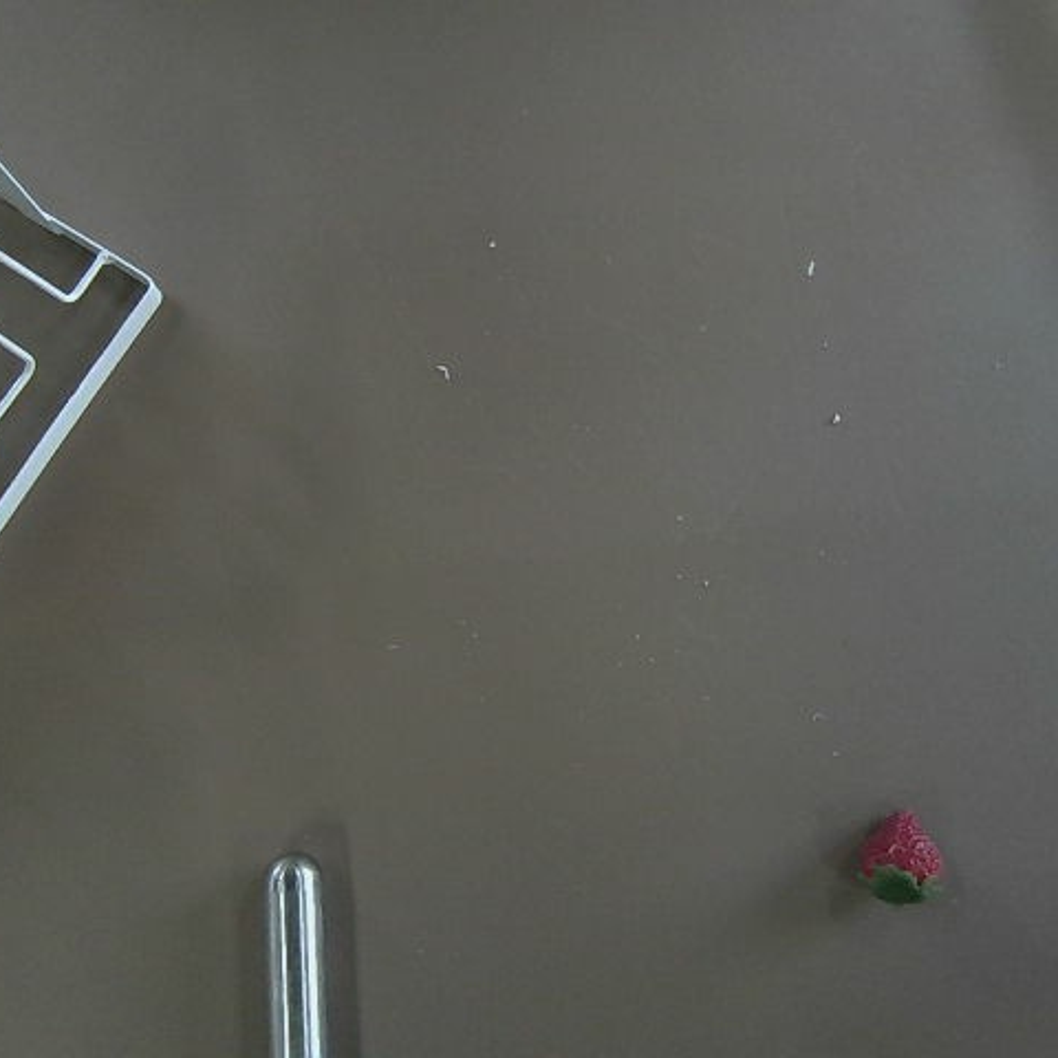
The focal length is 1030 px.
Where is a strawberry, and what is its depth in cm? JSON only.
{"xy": [902, 865], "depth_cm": 41.2}
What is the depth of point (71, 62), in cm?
46.4
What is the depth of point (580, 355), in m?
0.458
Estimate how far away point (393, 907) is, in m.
0.420
